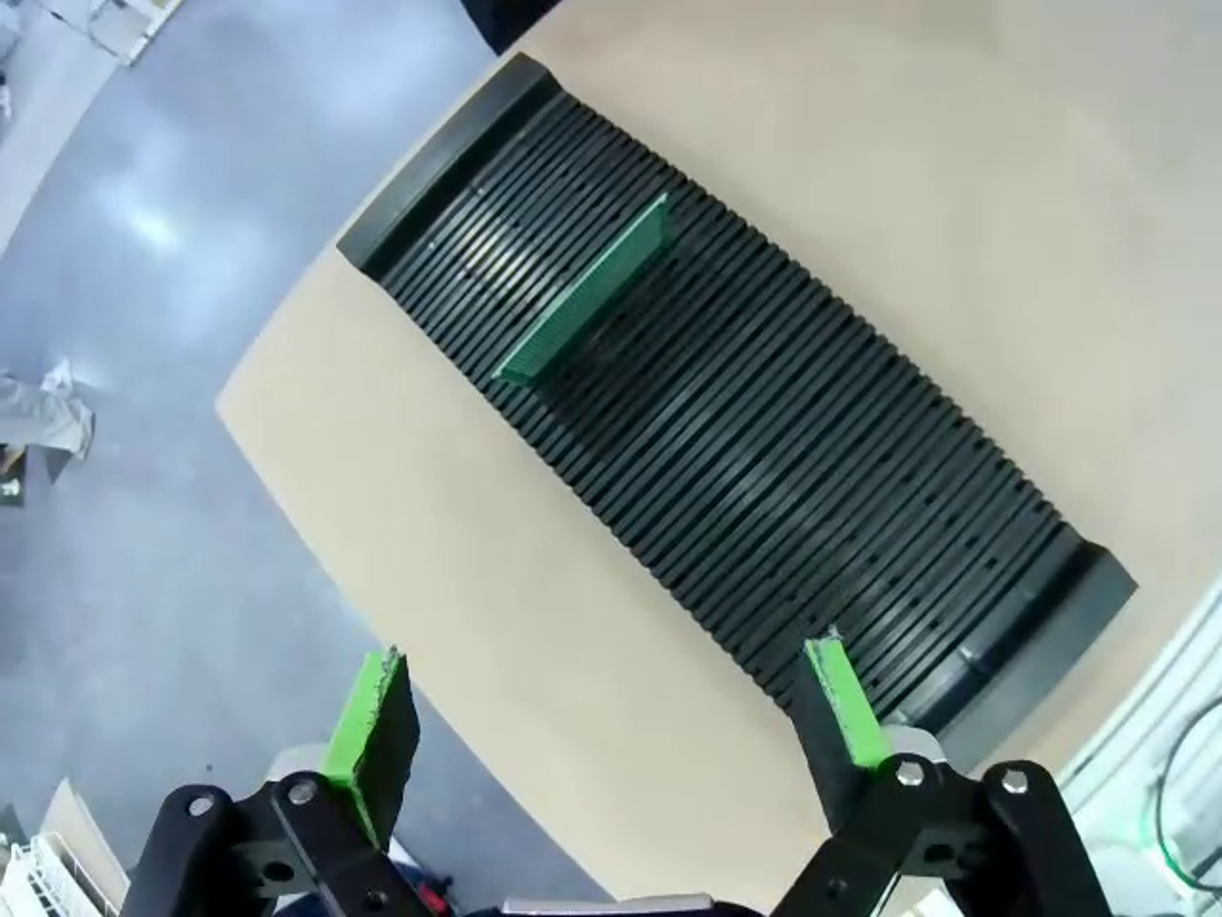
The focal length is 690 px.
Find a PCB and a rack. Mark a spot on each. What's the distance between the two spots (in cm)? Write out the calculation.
PCB: at (583, 291), depth ≈ 33.6 cm
Rack: at (802, 480), depth ≈ 35.0 cm
Offset in the image plane ≈ 14.7 cm
Depth offset = 35.0 − 33.6 = 1.4 cm
Total distance = √(offset in the image plane² + depth offset²) = √(14.7² + 1.4²) = 14.8 cm
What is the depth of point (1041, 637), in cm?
28.5
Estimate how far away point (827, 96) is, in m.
0.389
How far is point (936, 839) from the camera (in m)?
0.084
